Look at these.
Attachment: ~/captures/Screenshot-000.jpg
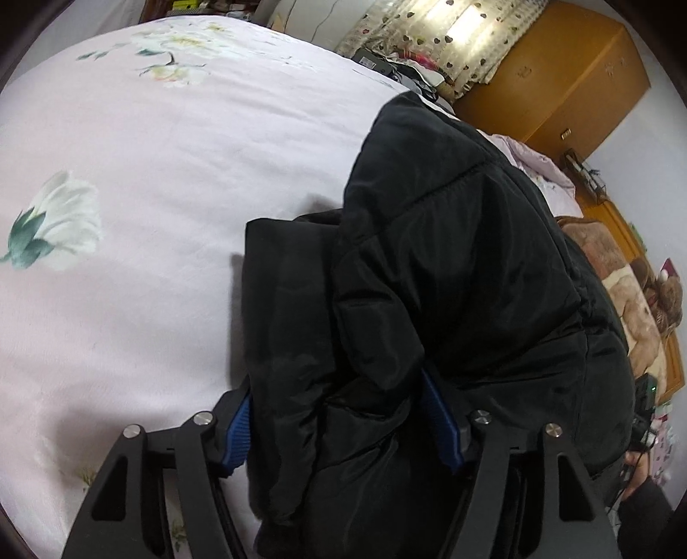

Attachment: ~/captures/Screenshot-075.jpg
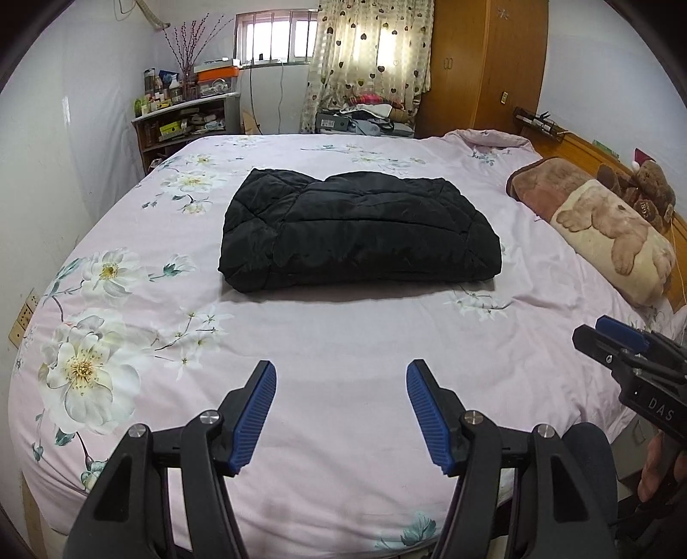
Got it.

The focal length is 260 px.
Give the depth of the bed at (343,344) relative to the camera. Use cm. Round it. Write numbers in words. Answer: thirty-three centimetres
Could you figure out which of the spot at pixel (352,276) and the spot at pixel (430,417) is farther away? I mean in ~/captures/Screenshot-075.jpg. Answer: the spot at pixel (352,276)
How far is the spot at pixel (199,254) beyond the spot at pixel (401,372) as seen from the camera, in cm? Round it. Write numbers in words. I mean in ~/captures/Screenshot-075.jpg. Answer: eleven centimetres
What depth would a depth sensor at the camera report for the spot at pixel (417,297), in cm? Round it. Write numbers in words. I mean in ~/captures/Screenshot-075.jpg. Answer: forty centimetres
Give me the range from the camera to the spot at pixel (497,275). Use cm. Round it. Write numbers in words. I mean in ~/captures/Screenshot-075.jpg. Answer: forty-seven centimetres
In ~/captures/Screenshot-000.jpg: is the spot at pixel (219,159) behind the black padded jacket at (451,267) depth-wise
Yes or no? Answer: yes
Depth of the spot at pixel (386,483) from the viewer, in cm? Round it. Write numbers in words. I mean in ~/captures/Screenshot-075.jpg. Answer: twenty-two centimetres
